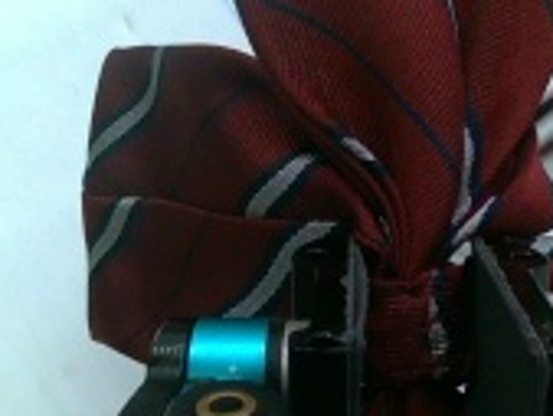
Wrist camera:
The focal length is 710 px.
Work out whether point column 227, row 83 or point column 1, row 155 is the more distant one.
Point column 1, row 155, I'd say.
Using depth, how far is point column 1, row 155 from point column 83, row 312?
The distance is about 6.8 centimetres.
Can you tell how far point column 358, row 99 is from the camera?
It's about 10.3 centimetres away.
